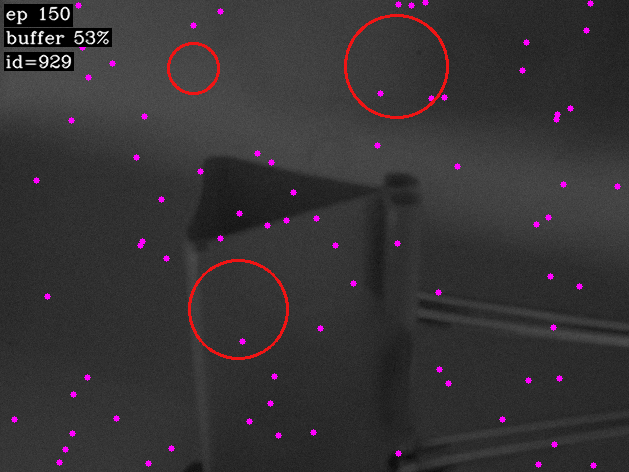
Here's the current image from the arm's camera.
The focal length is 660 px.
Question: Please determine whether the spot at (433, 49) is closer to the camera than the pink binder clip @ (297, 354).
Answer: no

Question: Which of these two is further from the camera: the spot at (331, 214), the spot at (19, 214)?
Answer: the spot at (19, 214)

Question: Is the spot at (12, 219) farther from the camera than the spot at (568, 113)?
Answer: yes

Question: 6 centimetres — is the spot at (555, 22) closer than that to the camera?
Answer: no

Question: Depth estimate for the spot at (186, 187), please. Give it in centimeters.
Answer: approximately 16 centimetres

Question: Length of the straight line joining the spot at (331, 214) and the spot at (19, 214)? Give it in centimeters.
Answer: approximately 13 centimetres

